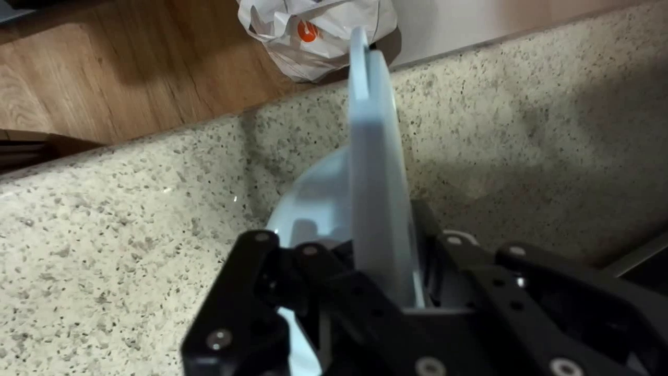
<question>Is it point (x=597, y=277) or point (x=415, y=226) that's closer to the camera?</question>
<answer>Point (x=597, y=277).</answer>
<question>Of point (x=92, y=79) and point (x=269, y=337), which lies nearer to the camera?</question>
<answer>Point (x=269, y=337).</answer>
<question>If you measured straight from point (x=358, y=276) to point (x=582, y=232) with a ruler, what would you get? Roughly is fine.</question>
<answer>16 in.</answer>
